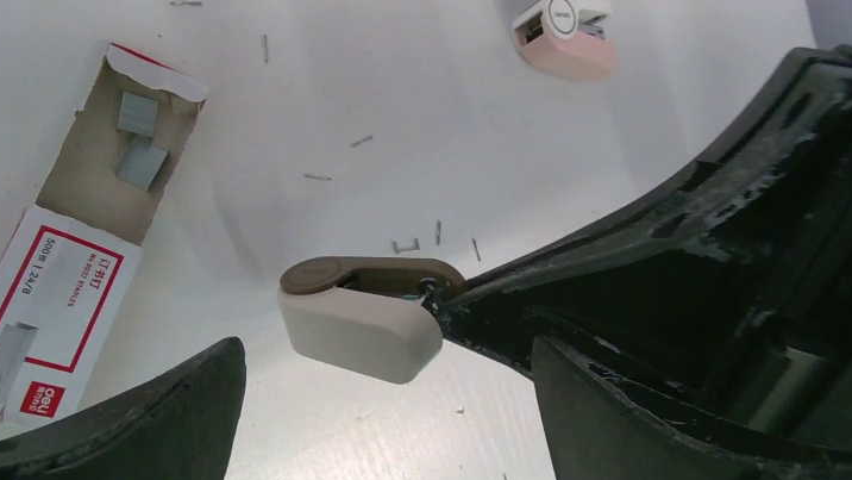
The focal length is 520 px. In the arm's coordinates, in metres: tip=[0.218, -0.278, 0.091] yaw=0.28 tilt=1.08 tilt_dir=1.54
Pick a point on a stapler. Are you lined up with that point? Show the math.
Stapler: pixel (557, 32)
Spot straight below the gripper: (384, 349)
Gap right in the image ≈ 0.135 m
Gap up in the image ≈ 0.171 m
Image right, in the arm's axes = (cos(yaw), sin(yaw)) = (cos(0.28), sin(0.28)) = (0.961, 0.276)
Image up, in the arm's axes = (-sin(yaw), cos(yaw)) = (-0.276, 0.961)
Move = gap right · image right + gap up · image up = 0.135 · (0.961, 0.276) + 0.171 · (-0.276, 0.961) = (0.083, 0.202) m
Goal = tip + move = (0.218, -0.278) + (0.083, 0.202) = (0.301, -0.076) m
Length of the move = √(0.083² + 0.202²) = 0.218 m
Lined up (within 0.02 m)? 0.218 ≥ 0.02, so no
